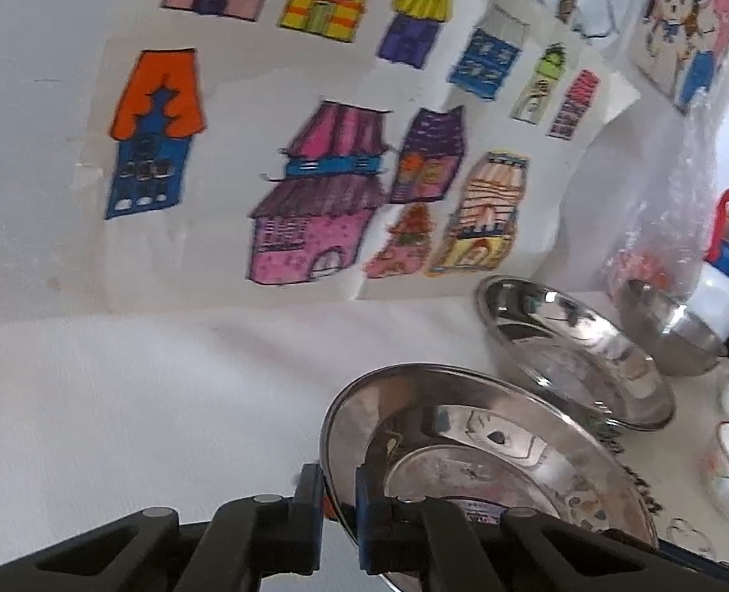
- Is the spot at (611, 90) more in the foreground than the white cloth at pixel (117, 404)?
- No.
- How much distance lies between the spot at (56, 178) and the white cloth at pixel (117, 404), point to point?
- 4.1 in.
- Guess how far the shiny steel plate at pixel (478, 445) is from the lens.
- 9.1 in.
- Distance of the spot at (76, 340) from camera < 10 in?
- Yes.
